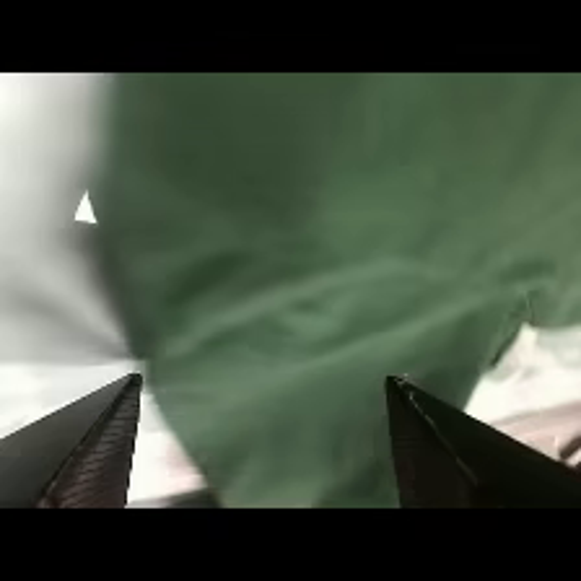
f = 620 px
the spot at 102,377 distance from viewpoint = 24cm
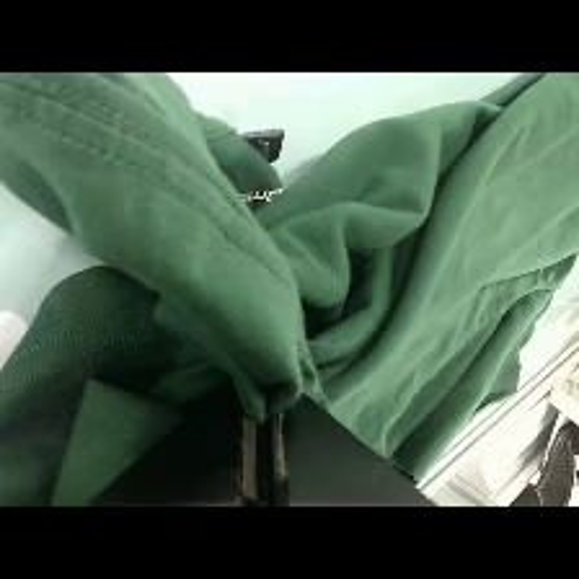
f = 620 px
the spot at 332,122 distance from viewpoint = 22cm
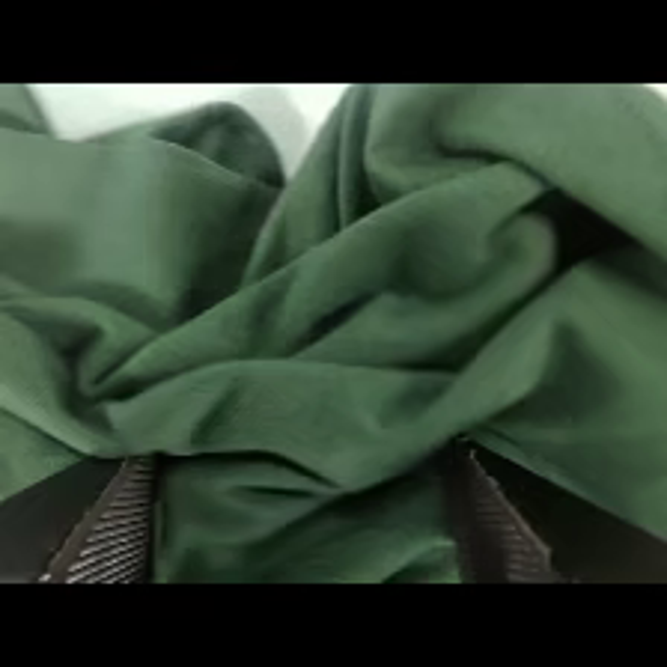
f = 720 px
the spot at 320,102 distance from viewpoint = 18cm
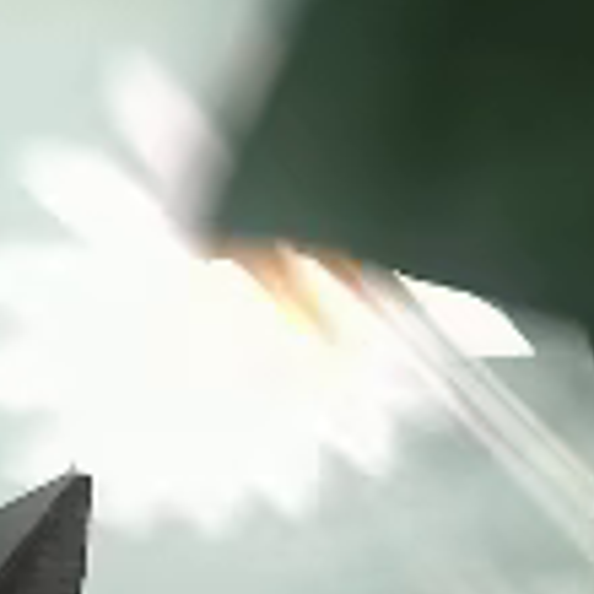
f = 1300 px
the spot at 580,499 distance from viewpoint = 33cm
